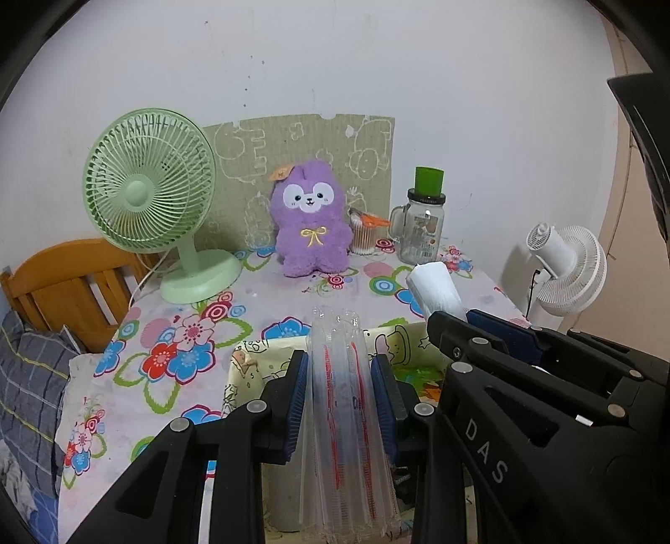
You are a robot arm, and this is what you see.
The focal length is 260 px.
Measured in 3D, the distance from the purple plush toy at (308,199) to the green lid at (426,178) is 21.0 cm.
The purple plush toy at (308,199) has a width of 12.0 cm.
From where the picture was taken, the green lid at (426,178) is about 39.6 cm away.
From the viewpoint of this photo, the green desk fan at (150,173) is 23.1 cm away.
